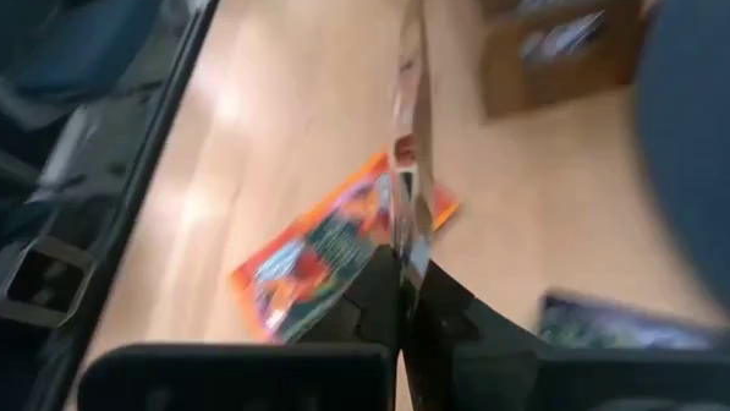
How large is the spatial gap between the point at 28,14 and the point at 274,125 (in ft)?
5.111

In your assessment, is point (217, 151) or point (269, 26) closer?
point (217, 151)

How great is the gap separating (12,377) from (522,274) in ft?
1.043

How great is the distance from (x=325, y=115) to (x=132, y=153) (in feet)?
0.602

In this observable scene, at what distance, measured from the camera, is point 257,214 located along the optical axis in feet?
0.862

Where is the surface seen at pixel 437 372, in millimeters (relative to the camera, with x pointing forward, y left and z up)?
(70, -13, -30)

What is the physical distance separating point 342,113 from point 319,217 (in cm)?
8.4

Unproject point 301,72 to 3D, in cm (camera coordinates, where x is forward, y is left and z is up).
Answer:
(31.9, 5.1, 10.7)

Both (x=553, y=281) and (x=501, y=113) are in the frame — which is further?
(x=501, y=113)

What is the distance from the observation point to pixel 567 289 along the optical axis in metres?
0.180

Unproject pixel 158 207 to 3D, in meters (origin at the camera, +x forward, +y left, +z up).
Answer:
(0.300, 0.158, -0.001)

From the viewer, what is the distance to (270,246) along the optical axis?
242mm

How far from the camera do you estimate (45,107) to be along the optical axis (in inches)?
48.99

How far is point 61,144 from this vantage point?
1.844 meters

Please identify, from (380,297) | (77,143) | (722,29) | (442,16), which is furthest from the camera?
(77,143)

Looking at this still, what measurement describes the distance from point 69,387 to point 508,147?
30.8 cm

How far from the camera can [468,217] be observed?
0.698 ft

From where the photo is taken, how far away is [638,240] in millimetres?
180

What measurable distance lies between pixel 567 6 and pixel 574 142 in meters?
0.070

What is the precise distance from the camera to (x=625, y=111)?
8.29 inches

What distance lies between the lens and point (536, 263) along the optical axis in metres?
0.190

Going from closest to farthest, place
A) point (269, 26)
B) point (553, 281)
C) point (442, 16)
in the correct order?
point (553, 281), point (442, 16), point (269, 26)

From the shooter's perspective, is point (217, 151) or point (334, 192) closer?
point (334, 192)
